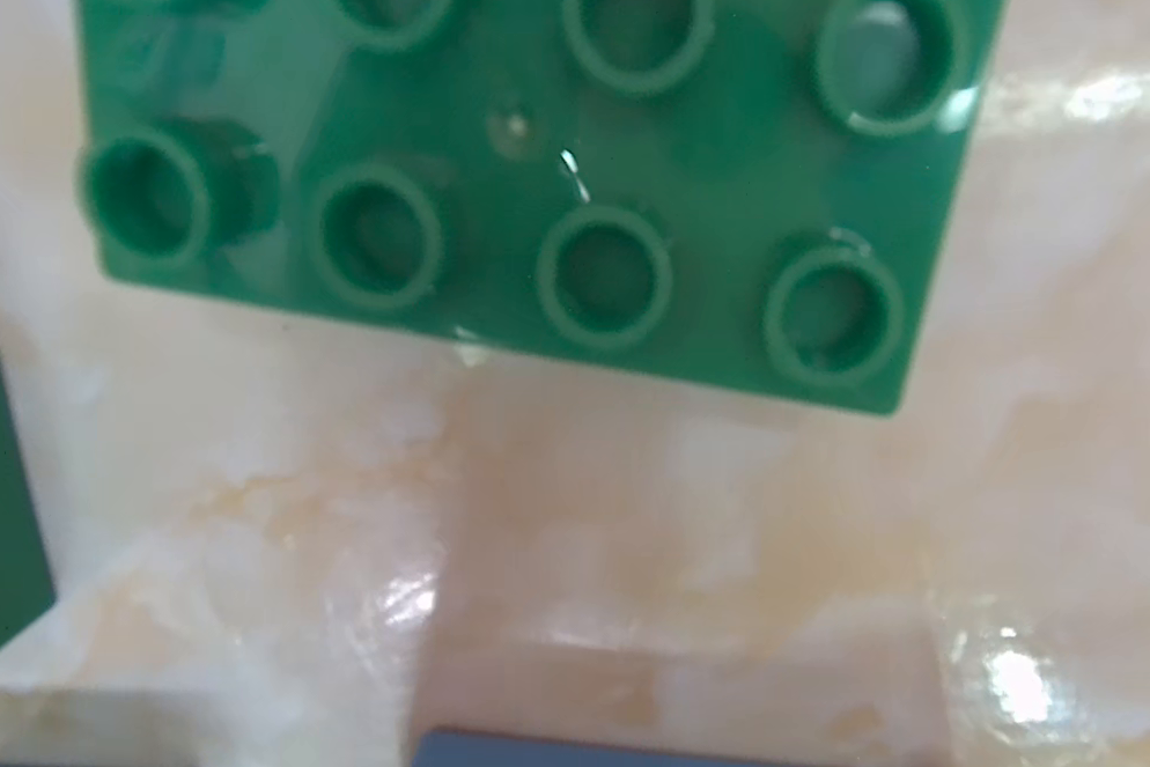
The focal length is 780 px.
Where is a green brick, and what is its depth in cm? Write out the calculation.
Position in the image: (486, 96)
Opposite edges: (80, 26), (955, 180)
Size in the image = √((955 − 80)² + (180 − 26)²) = 888 px
True size ≈ 6.5 cm
Depth = focal length × true size ÷ size in the image = 780 × 6.5 ÷ 888 = 5.7 cm
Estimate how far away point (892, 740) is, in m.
0.097
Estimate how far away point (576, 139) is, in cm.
5.6
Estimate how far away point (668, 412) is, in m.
0.085
